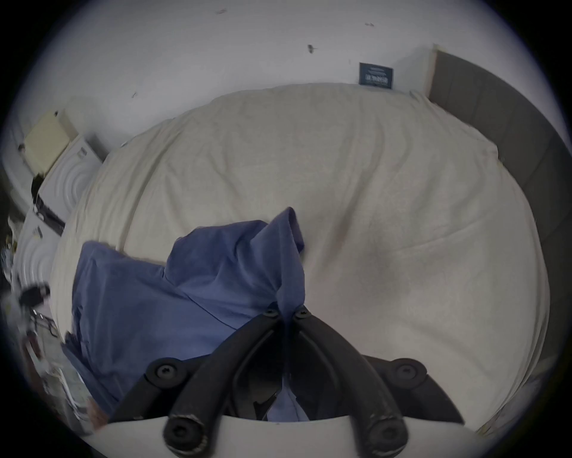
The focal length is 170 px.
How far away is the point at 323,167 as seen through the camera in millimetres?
247

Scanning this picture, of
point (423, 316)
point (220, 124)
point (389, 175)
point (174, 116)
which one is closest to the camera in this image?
point (423, 316)

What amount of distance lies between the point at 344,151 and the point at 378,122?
0.591 ft

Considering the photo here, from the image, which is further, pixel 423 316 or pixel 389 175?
pixel 389 175

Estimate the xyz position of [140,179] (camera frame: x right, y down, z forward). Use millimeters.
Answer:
(-386, -134, 329)

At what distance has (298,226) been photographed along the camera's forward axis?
19.4cm

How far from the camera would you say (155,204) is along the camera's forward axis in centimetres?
26.4

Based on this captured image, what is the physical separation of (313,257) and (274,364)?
0.120 metres

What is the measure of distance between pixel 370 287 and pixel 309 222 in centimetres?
10.1

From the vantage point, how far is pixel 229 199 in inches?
9.41

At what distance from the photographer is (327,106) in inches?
15.03

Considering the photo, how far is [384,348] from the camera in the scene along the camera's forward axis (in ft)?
0.408

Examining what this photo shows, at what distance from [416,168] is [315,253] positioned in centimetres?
23.7

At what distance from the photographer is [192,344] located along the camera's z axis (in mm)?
143

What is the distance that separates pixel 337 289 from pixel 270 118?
0.404 meters

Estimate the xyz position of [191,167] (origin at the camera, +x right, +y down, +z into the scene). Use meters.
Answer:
(-0.194, -0.127, 0.301)

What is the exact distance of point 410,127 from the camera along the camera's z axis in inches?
11.60

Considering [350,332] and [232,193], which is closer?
[350,332]

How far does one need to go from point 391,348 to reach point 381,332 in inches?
0.91

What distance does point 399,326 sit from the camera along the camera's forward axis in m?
0.132

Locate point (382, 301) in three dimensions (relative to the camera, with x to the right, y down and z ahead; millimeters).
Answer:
(101, 75, 148)

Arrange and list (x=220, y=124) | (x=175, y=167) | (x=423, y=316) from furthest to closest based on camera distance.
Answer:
(x=220, y=124)
(x=175, y=167)
(x=423, y=316)

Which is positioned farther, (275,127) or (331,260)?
(275,127)
